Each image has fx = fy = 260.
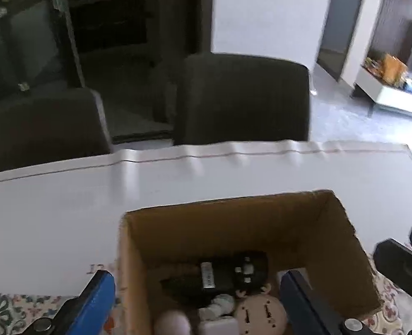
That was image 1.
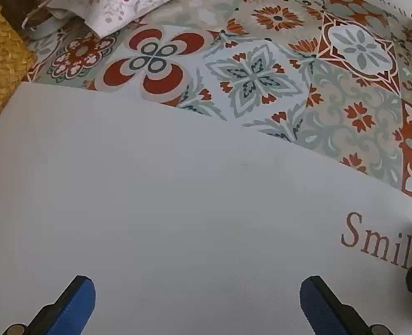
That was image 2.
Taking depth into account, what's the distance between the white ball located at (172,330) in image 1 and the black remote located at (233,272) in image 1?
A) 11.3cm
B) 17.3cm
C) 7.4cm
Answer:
A
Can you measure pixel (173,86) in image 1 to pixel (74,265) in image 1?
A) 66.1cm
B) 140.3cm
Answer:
B
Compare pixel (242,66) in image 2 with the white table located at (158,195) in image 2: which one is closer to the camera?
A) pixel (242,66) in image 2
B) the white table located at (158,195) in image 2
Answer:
B
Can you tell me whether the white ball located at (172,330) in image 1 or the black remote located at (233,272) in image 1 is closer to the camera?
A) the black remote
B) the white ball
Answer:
B
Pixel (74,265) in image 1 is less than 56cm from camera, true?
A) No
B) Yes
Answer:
B
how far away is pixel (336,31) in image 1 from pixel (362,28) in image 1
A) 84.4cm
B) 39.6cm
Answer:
A
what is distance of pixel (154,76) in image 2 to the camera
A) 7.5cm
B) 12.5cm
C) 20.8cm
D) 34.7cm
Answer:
C
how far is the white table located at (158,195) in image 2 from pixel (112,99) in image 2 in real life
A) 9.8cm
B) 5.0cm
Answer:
A
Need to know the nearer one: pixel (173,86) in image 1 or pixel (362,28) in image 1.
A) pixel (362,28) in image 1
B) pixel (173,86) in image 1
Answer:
B
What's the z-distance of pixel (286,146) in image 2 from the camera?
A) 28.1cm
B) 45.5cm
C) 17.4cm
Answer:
C
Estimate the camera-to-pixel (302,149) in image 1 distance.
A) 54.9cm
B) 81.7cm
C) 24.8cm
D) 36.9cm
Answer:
A
